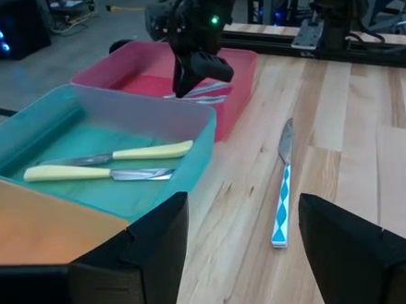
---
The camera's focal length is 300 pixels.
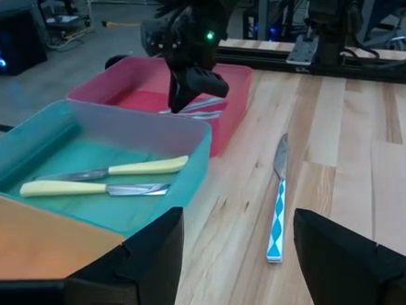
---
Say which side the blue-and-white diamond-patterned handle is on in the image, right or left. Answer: right
